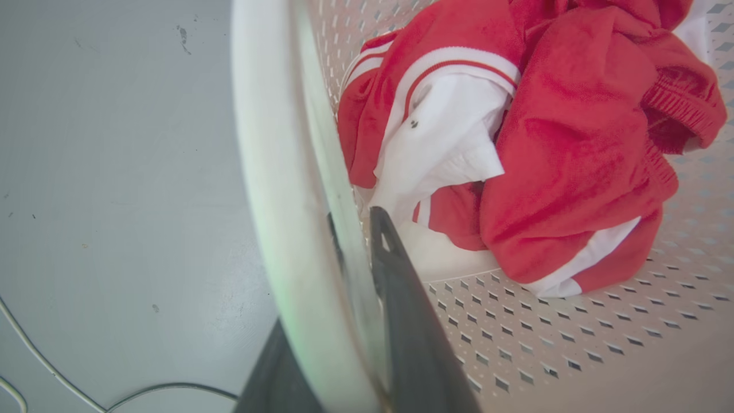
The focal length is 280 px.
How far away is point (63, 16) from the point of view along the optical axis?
36.7 cm
